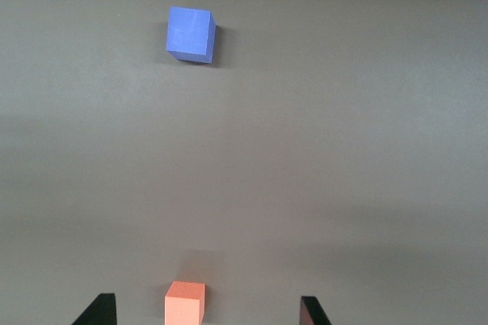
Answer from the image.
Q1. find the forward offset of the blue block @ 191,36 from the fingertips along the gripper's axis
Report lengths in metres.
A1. about 0.314 m

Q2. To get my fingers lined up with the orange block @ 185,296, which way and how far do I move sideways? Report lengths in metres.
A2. 0.066 m to the left

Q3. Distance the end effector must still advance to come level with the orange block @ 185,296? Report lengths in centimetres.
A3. about 36.1 cm

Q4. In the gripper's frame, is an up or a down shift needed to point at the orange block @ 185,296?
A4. down

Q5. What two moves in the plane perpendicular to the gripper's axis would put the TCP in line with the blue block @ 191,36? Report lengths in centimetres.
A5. 4.4 cm to the left, then 24.2 cm up

